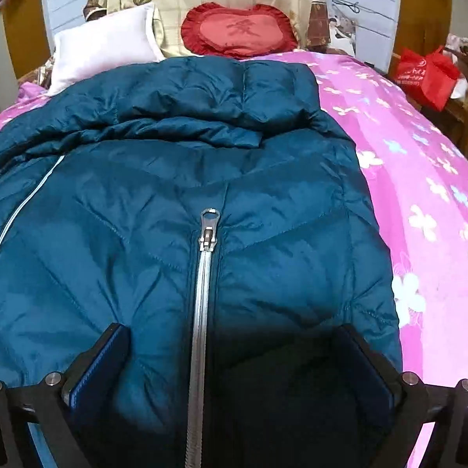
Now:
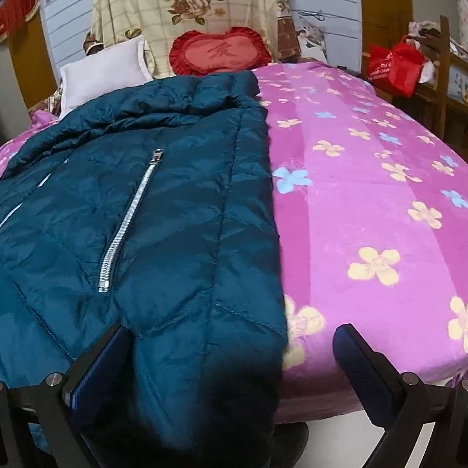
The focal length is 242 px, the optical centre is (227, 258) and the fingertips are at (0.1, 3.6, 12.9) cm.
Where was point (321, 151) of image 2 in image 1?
[418, 230]
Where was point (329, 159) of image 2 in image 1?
[429, 245]
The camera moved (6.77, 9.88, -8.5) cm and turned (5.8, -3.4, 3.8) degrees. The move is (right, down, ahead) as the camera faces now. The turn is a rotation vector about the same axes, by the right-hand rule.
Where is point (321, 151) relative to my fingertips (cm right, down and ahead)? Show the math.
Match in image 1: (418, 230)
Lens distortion: too large to triangulate
Depth ≈ 23.6 cm
Right of the camera ≈ 10.4 cm
Down from the camera ≈ -11.9 cm
From the fingertips = (right, down, depth) - fingertips = (10.4, -11.9, 23.6) - (0.1, 3.6, 12.9) = (10.3, -15.5, 10.7) cm
Between the fingers? no
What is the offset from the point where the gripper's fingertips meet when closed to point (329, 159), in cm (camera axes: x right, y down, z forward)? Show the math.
Match in image 1: (429, 245)
Lens distortion: too large to triangulate
Depth ≈ 22.3 cm
Right of the camera ≈ 10.7 cm
Down from the camera ≈ -10.4 cm
From the fingertips = (right, down, depth) - fingertips = (10.7, -10.4, 22.3) - (0.1, 3.6, 12.9) = (10.6, -14.0, 9.4) cm
Between the fingers? no
